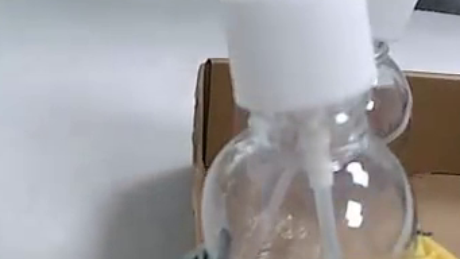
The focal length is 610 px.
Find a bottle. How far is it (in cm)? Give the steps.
Pixel: (309, 212)
Edge pixels: (220, 152), (390, 152)
Apparent size = 390 - 220 = 170 px
Actual size ≈ 3.1 cm
Depth = focal length × actual size / apparent size = 610 × 3.1 / 170 = 11.1 cm
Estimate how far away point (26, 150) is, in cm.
26.6
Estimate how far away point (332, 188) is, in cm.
10.4
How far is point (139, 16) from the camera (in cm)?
38.3
